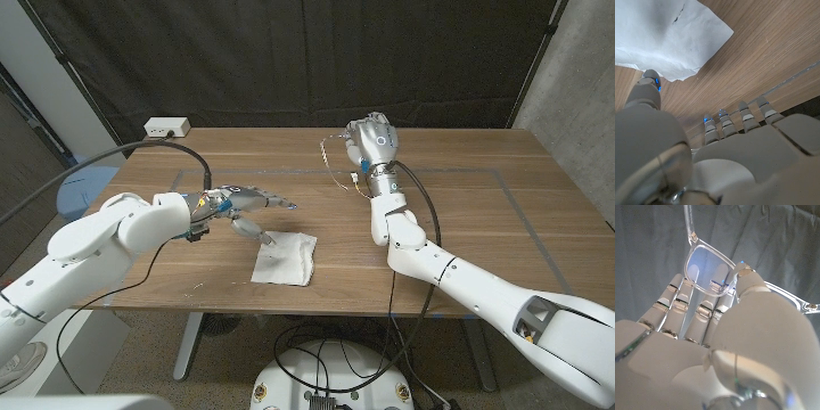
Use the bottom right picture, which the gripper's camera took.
Find the distance between the spot at (616, 228) and the camera. Measure in centimetres. Number only. 37.8
Is the spot at (734, 222) nearer than 90 centimeters to the camera or not? yes
Is the spot at (663, 371) nearer the camera than the spot at (791, 250), or is it the reverse? spot at (663, 371)
With the spot at (628, 214) as zero, what's the depth of the spot at (646, 248)? Measure in centimetres. Number only. 5.9
Give the depth of the spot at (736, 247) relative to the camera. Measure in centimetres. Number only. 47.6
In the actual world, the spot at (628, 214) is how far from the spot at (791, 250)? Measure in centimetres. Number only. 57.0
